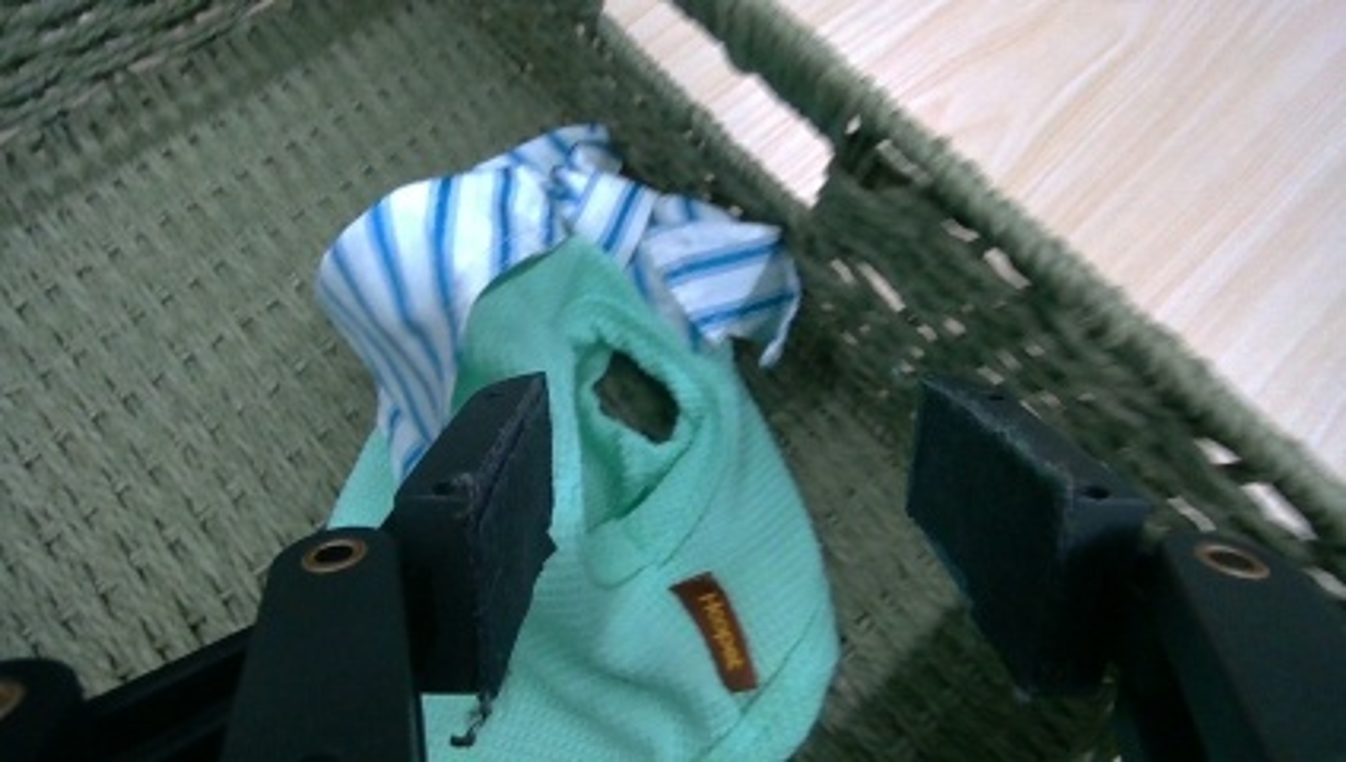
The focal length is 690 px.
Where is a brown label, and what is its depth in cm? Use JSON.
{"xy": [703, 595], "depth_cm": 18.2}
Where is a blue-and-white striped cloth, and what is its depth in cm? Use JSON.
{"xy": [674, 249], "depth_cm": 18.0}
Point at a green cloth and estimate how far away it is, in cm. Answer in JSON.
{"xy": [680, 509], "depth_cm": 18.6}
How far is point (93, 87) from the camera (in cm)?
25.4
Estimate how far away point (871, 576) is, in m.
0.208
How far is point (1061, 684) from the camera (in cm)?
7.2
